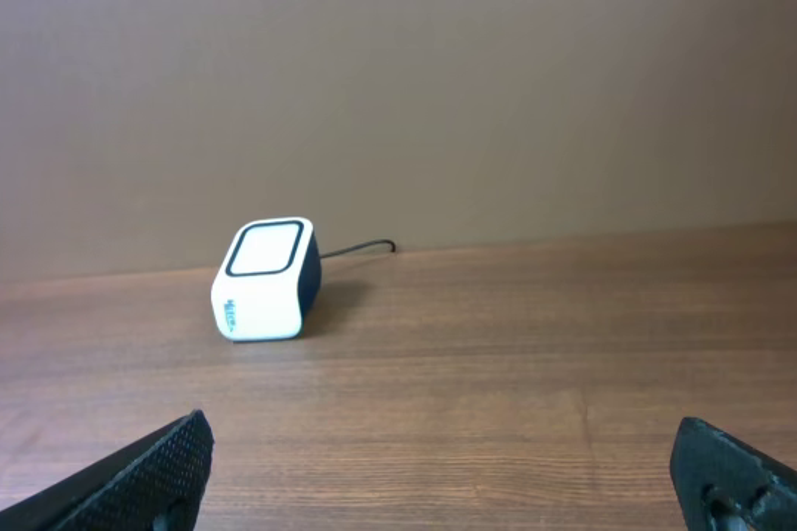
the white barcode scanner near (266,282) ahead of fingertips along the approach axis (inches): 13
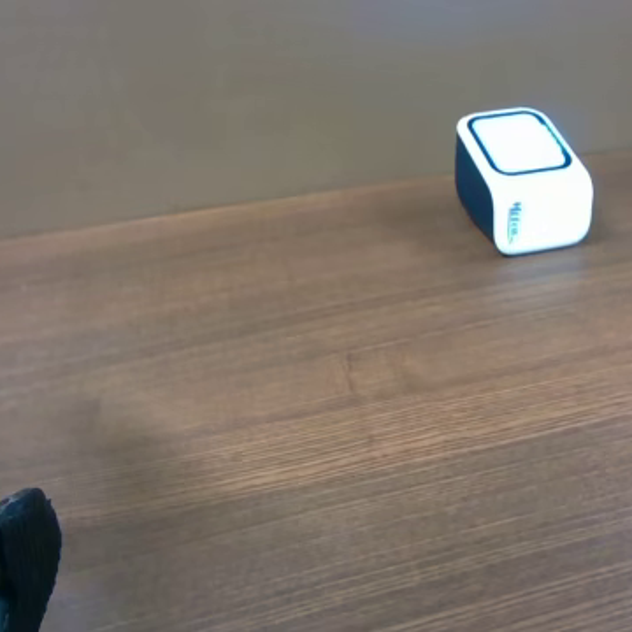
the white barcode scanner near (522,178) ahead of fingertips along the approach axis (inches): 15
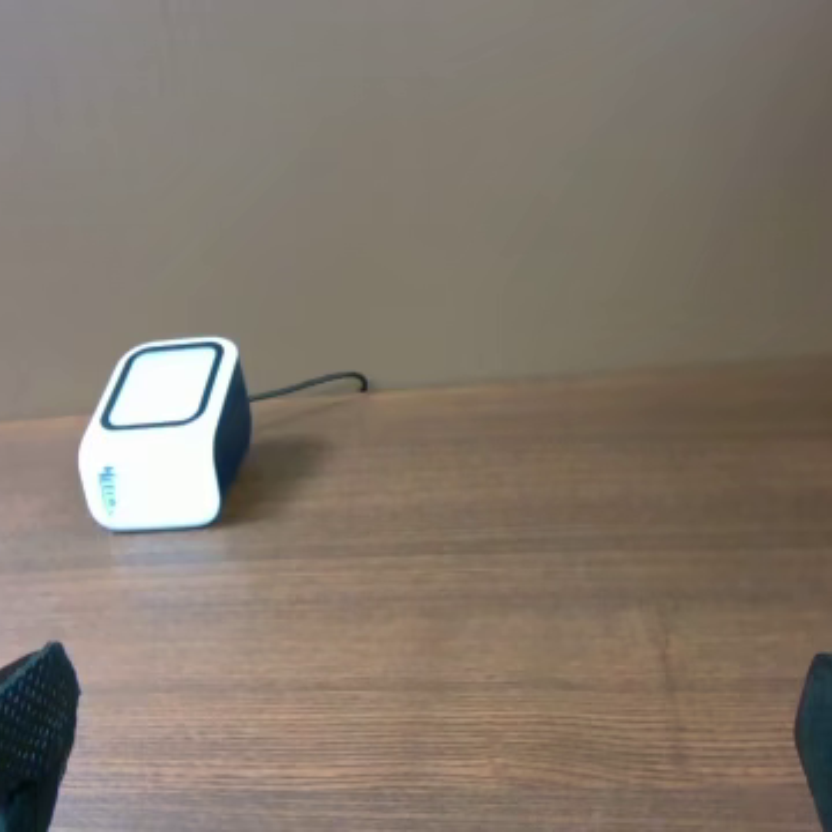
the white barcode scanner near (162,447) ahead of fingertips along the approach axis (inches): 13
